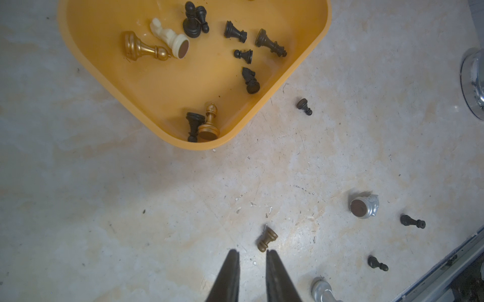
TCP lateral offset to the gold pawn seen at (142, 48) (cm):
11 left
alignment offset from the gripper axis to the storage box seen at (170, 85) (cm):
9 left, 7 up
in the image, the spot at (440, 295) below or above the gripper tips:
below
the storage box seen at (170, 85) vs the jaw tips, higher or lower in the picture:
higher
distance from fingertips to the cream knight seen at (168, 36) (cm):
21
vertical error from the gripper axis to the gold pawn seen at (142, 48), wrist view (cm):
10 up
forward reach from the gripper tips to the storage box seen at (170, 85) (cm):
15
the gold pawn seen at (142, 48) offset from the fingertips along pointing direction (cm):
15
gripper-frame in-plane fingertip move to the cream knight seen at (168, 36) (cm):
8 left, 11 up
